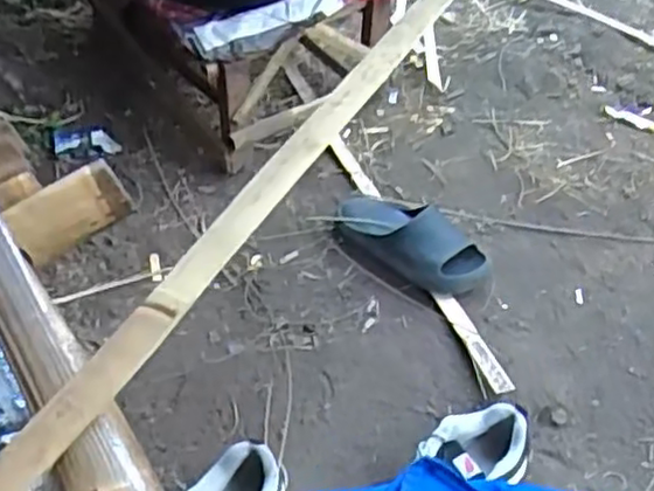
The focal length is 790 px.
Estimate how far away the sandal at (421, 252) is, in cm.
135.8
